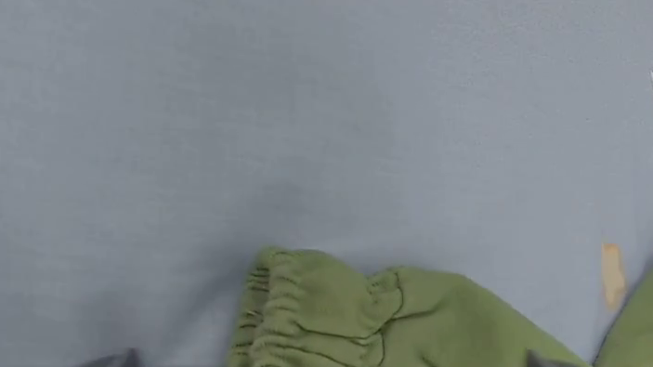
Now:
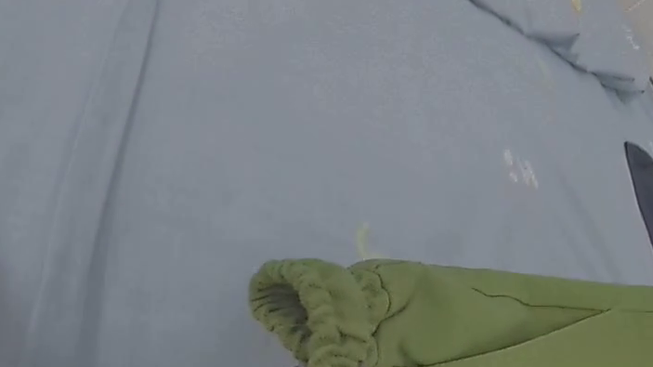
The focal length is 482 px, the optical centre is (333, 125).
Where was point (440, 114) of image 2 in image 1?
out of view
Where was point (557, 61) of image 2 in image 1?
out of view
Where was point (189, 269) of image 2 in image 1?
out of view
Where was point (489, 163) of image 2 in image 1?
out of view
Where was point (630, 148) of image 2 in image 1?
out of view
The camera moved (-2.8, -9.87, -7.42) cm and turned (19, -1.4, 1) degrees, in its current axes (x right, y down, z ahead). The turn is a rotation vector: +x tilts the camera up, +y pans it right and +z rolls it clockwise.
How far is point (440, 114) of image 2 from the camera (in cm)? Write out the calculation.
Match in image 1: out of view, so can't triangulate
Estimated depth ≈ 35.1 cm
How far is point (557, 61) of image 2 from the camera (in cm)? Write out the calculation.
Match in image 1: out of view, so can't triangulate
Estimated depth ≈ 62.0 cm
